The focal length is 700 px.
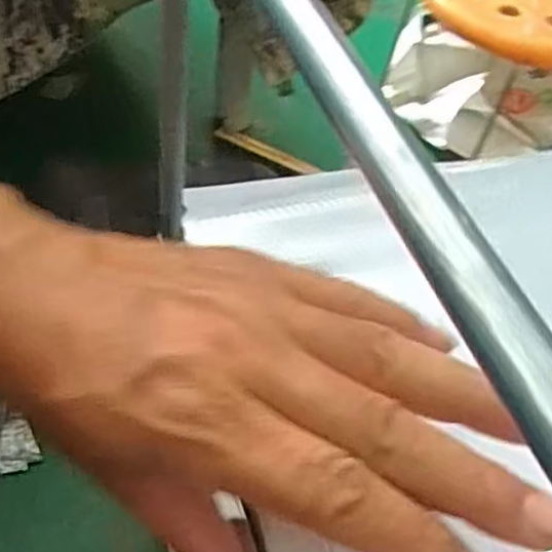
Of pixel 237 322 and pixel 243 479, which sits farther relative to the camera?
pixel 237 322

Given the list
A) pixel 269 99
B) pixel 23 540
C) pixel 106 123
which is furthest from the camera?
pixel 106 123

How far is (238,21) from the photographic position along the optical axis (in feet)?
2.599

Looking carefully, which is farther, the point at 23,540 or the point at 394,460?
the point at 23,540

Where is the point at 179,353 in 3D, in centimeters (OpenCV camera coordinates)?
(-2.8, 2.2, 19.8)

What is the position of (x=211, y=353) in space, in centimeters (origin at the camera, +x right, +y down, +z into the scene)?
(-1.9, 2.2, 20.0)

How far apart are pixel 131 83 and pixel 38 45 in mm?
332

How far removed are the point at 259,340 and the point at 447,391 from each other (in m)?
0.057

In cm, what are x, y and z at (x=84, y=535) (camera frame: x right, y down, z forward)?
(-16.7, 22.5, 59.3)

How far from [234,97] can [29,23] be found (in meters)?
0.325

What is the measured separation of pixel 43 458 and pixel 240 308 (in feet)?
1.587

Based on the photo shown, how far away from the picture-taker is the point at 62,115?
1.011 m

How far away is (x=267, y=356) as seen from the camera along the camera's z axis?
204 millimetres

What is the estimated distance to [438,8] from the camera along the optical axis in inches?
31.25

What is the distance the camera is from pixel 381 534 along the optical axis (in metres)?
0.188

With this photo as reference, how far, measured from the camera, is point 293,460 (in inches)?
7.46

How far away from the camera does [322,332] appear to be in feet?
0.711

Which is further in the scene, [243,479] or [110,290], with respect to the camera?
[110,290]

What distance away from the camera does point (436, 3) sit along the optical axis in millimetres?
789

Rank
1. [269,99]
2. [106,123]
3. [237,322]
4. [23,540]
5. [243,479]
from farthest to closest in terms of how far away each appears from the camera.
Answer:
[106,123], [269,99], [23,540], [237,322], [243,479]

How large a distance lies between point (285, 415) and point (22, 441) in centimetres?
51.3

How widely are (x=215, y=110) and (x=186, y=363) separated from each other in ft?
2.531

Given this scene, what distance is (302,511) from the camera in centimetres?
18.7
